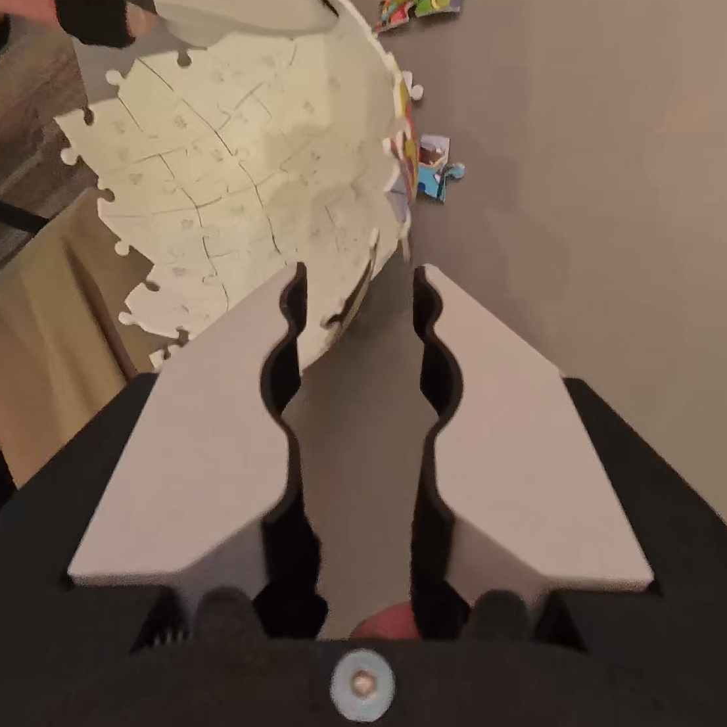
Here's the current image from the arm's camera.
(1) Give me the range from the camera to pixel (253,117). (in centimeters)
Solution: About 20.1 centimeters
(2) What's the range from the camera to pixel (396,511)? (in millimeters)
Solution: About 199 millimeters
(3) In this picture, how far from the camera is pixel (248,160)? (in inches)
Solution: About 8.1 inches
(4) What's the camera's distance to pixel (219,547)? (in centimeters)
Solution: About 6.8 centimeters
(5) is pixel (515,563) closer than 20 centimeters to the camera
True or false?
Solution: True
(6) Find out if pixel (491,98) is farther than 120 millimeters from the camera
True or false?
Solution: True
